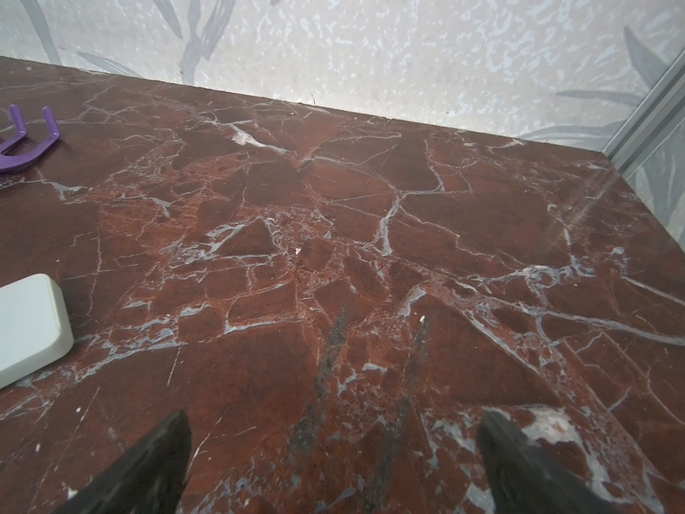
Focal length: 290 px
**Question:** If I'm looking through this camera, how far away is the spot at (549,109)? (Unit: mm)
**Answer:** approx. 393 mm

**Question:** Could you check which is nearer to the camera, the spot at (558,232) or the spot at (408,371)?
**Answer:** the spot at (408,371)

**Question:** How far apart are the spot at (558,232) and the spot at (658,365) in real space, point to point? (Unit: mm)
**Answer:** approx. 116 mm

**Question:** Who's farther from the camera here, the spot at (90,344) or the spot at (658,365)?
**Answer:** the spot at (658,365)

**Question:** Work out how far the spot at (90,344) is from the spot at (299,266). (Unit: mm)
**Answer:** approx. 132 mm

